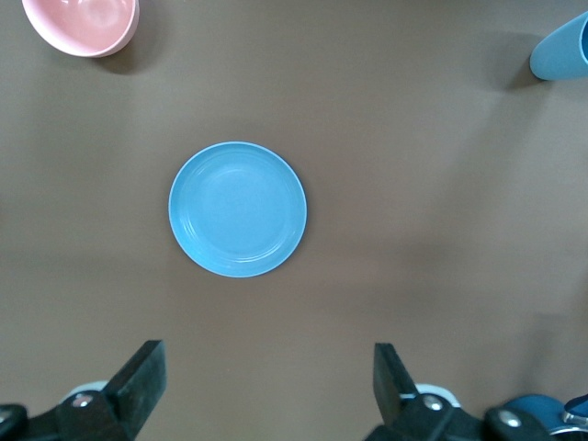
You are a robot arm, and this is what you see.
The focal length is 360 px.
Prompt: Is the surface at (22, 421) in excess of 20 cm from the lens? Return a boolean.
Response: False

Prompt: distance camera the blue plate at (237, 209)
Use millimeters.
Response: Approximately 535 mm.

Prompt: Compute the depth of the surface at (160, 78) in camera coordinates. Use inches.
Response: Approximately 19.7 in.

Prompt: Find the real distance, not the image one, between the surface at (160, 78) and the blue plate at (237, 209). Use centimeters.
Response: Approximately 21.5 cm.

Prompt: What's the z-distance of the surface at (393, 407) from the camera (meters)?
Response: Approximately 0.118 m.

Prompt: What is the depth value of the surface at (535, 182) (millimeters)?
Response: Approximately 536 mm.

